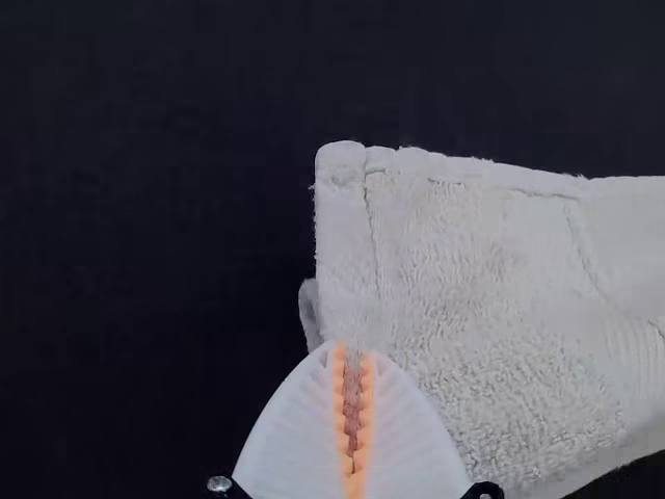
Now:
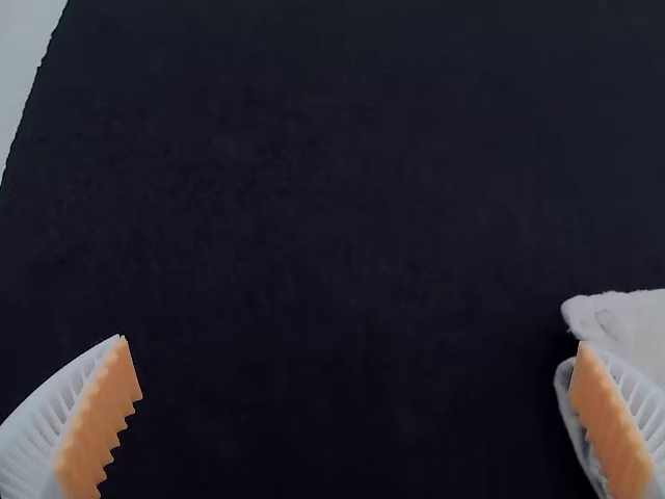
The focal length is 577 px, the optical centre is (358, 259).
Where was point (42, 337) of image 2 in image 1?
out of view
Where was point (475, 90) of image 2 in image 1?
out of view
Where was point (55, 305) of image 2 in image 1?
out of view
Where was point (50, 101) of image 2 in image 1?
out of view
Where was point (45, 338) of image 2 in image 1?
out of view
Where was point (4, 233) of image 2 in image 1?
out of view
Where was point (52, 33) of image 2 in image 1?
out of view
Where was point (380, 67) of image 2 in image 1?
out of view
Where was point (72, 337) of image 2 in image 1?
out of view
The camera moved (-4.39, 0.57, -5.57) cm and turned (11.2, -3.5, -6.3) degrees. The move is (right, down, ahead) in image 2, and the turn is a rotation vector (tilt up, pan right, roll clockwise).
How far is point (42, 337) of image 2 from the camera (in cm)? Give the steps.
Match in image 1: out of view, so can't triangulate
Depth ≈ 20.5 cm
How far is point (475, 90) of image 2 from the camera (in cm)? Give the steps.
Match in image 1: out of view, so can't triangulate
Depth ≈ 30.6 cm
